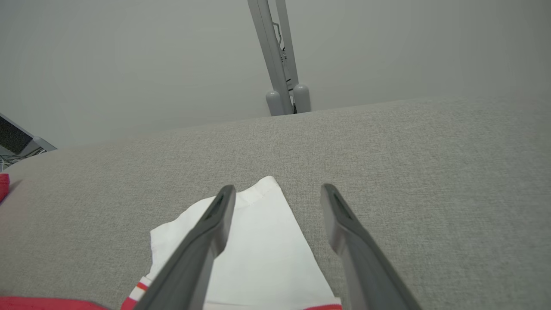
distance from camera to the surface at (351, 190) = 19.3 centimetres.
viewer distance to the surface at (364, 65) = 48.9 centimetres.
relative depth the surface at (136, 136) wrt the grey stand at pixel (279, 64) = -15.0 centimetres.
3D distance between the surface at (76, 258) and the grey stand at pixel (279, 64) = 48.9 centimetres.
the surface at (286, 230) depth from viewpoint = 17.5 centimetres.
